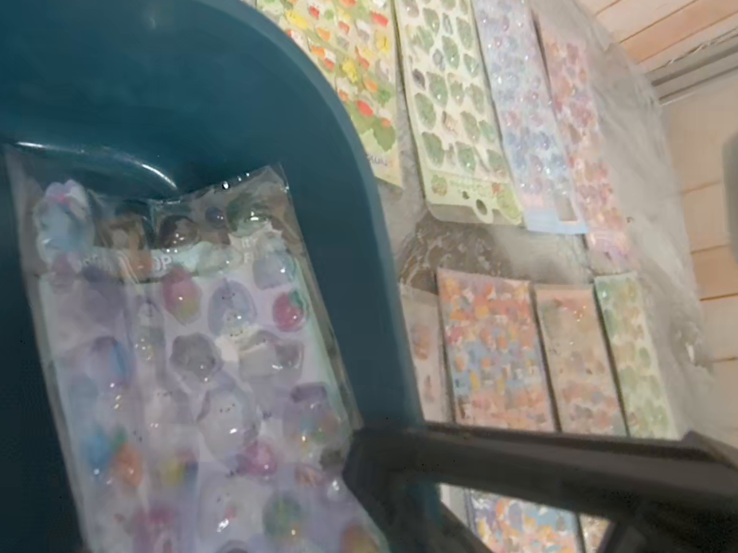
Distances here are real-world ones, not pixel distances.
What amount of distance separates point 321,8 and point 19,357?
20.4 centimetres

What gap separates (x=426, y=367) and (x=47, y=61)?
0.203 metres

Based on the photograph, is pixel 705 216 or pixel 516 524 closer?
pixel 516 524

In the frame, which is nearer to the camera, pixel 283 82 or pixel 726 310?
pixel 283 82

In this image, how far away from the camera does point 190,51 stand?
12.1 centimetres

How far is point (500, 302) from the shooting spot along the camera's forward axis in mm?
327

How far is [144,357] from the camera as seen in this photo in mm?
122

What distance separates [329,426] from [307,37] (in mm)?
181

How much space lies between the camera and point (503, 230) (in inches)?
13.84

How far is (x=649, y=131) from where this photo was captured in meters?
0.651

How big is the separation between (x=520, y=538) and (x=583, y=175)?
0.919ft

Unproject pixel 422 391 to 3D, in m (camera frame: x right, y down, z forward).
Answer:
(0.022, 0.050, 0.259)

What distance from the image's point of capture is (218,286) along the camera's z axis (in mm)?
133

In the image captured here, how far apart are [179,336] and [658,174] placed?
2.060ft

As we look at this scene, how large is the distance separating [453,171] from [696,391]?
0.377 metres

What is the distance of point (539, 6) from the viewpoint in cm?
48.4

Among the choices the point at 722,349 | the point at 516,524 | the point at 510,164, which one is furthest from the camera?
the point at 722,349

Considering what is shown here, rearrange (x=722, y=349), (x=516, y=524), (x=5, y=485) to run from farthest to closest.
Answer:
(x=722, y=349) → (x=516, y=524) → (x=5, y=485)

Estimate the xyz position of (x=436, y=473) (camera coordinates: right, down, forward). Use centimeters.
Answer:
(1.4, 4.1, 12.5)

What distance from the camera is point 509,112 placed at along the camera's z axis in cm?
38.5

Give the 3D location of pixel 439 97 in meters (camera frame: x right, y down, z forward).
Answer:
(0.037, -0.097, 0.322)

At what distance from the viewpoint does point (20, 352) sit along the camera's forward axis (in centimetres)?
12.7

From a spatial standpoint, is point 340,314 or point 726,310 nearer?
point 340,314
